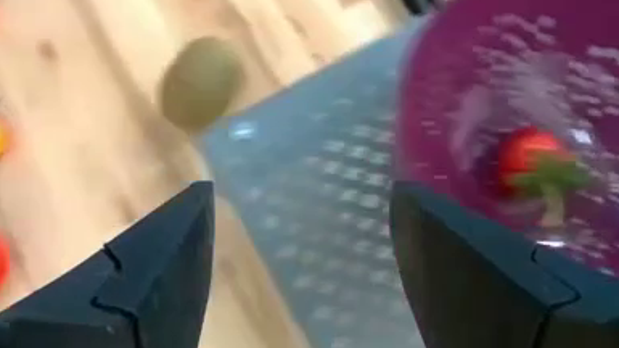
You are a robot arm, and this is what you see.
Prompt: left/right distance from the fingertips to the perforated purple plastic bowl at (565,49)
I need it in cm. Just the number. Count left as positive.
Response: -12.9

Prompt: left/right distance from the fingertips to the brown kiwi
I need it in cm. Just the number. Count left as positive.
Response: +5.2

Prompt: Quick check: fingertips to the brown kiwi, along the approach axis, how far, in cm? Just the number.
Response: 25.9

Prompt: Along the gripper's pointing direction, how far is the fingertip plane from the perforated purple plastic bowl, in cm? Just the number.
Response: 14.4

